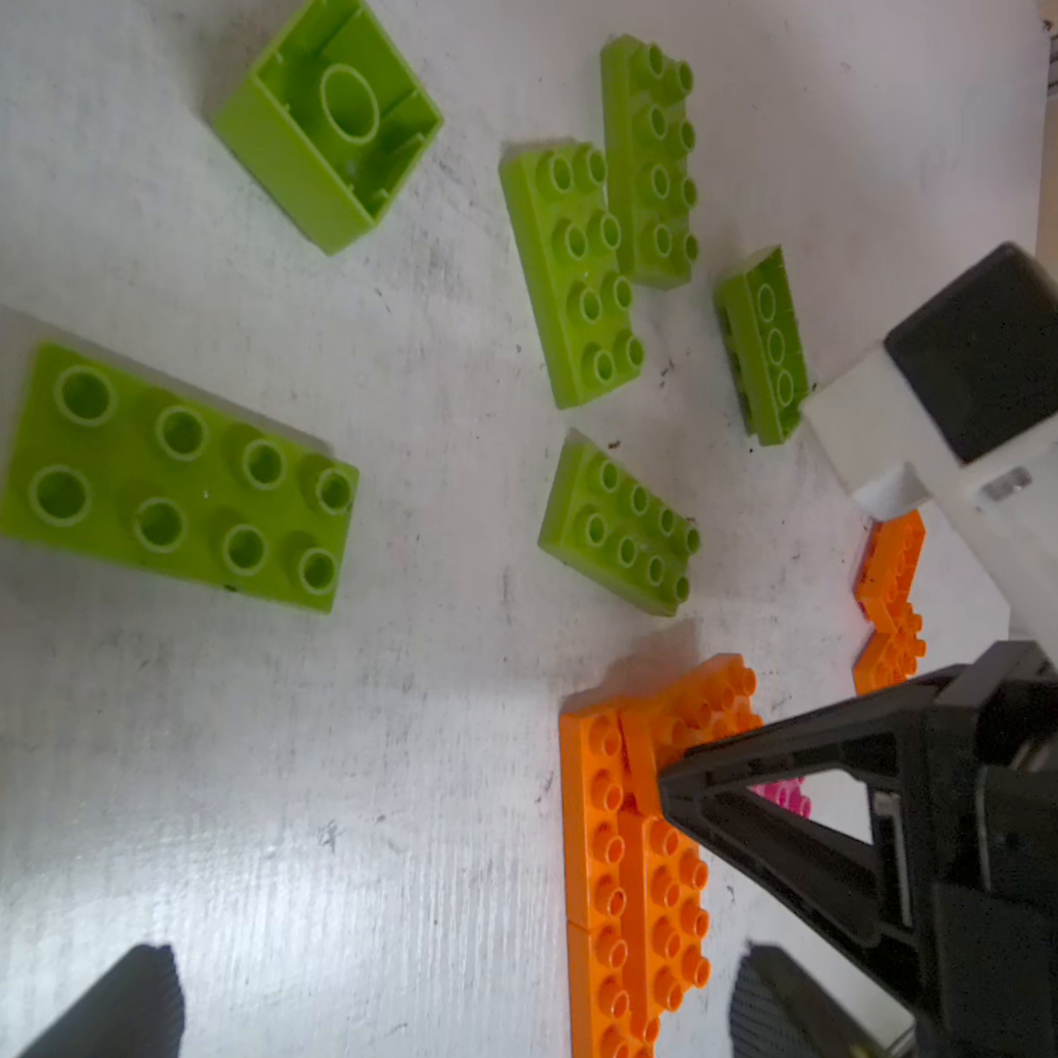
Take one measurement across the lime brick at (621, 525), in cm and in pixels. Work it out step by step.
Real size ≈ 3.3 cm
Opposite edges: (590, 577), (645, 488)
Size in pixels = sqrt((645 - 590)^2 + (577 - 488)^2) = 105 px
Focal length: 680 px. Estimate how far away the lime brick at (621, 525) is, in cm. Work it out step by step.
Distance = focal length * real size / size in pixels = 680 * 3.3 / 105 = 21.4 cm
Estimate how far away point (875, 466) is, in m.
0.161
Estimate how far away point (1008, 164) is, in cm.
48.8
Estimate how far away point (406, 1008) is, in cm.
17.7
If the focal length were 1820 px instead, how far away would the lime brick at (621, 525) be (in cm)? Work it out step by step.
Distance = focal length * real size / size in pixels = 1820 * 3.3 / 105 = 57.2 cm
